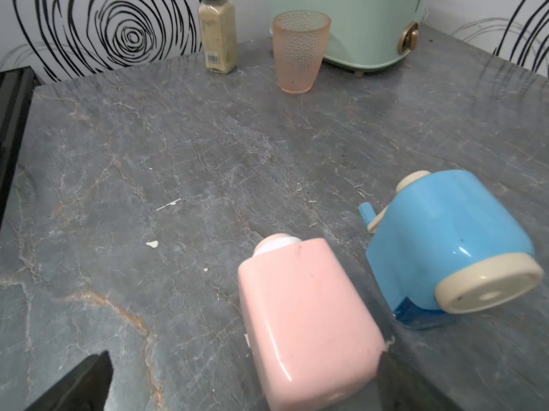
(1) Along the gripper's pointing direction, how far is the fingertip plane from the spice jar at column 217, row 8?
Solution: Approx. 39.4cm
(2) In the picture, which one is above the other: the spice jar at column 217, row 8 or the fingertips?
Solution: The spice jar at column 217, row 8
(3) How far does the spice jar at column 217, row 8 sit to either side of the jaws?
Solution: Left by 4.1cm
